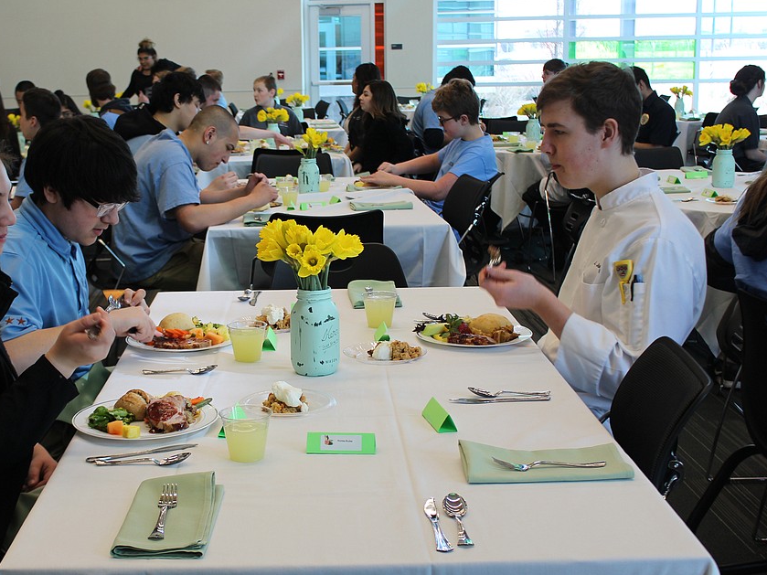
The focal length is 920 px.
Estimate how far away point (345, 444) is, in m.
1.61
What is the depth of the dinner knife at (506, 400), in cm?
181.5
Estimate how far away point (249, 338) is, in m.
2.11
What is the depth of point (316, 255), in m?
1.91
